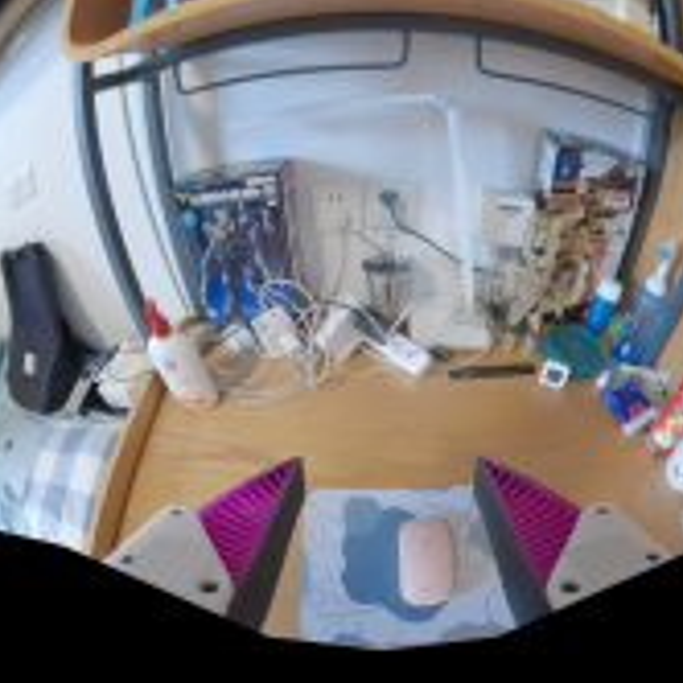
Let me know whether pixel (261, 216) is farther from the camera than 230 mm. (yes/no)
Yes.

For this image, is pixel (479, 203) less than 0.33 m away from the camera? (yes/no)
No.

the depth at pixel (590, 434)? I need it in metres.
Roughly 0.45 m.

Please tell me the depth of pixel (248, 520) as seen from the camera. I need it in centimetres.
Roughly 11 cm.

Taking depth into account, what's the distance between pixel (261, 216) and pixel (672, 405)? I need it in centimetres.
Roughly 72 cm.

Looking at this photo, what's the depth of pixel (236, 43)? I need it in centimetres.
Roughly 31 cm.

